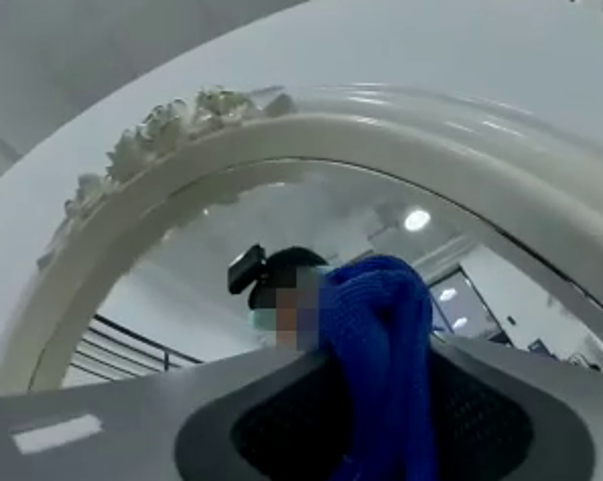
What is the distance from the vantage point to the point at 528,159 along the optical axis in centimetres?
9.5

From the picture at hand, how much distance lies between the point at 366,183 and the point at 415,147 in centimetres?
5.7

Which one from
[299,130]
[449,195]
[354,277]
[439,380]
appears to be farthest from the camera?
[299,130]

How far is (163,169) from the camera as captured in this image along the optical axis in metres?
0.280

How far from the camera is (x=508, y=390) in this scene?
0.060 m

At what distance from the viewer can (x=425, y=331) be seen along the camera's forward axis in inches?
3.61

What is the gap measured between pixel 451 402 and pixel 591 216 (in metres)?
0.078

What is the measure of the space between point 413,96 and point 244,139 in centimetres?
14.0

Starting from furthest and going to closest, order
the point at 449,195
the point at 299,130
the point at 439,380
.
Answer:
the point at 299,130
the point at 449,195
the point at 439,380

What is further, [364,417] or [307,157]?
[307,157]

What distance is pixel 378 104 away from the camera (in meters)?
0.159

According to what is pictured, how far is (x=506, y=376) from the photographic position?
0.066 meters

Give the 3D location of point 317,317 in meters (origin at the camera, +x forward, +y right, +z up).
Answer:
(0.102, 0.005, -0.025)

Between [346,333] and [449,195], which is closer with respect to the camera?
[346,333]

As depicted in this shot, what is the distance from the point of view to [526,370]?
0.217 feet

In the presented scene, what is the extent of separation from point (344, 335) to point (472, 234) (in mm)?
96

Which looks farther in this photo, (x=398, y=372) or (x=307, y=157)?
(x=307, y=157)

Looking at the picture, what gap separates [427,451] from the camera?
0.084 metres

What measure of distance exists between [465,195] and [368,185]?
75mm

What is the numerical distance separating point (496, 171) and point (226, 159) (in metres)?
0.217

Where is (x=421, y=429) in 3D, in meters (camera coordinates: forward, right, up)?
(0.085, 0.033, -0.059)

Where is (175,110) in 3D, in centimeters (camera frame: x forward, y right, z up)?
(27.2, -12.2, 11.4)

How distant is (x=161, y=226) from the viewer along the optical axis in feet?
1.035
